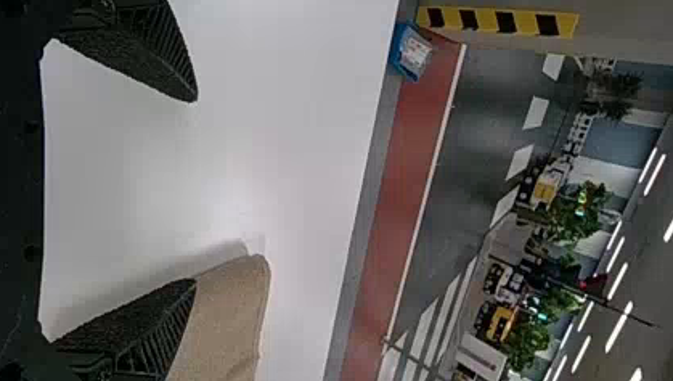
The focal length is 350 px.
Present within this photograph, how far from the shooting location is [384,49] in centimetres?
42.9

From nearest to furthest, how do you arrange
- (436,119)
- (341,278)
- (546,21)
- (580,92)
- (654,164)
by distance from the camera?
(341,278) < (546,21) < (436,119) < (654,164) < (580,92)

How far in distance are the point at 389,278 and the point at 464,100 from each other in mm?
1736

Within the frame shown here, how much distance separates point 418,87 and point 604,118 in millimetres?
10049

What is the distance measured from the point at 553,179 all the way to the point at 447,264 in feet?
16.613

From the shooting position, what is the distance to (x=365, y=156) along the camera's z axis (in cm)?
47.9

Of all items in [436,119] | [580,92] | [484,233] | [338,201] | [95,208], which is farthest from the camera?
[580,92]

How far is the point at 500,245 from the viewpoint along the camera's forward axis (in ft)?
24.107

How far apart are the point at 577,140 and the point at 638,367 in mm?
6359

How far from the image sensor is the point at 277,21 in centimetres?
29.9

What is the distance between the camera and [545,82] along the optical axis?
6058 mm

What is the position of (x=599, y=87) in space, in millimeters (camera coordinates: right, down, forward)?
(7189, -2810, 9404)

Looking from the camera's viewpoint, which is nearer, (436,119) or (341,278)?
(341,278)

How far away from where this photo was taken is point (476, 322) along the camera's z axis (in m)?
8.199

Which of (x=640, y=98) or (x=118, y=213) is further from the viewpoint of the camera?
(x=640, y=98)

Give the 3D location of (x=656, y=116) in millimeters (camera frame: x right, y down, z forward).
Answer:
(8178, -1893, 8830)

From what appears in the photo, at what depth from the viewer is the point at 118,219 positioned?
0.250m

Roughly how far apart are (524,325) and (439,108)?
8268 mm

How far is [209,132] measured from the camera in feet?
0.934

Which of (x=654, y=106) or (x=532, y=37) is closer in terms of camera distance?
(x=532, y=37)

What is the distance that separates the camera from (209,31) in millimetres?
257

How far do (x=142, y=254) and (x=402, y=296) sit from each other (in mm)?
3543

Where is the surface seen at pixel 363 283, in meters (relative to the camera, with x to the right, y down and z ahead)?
(0.209, 0.713, 2.664)
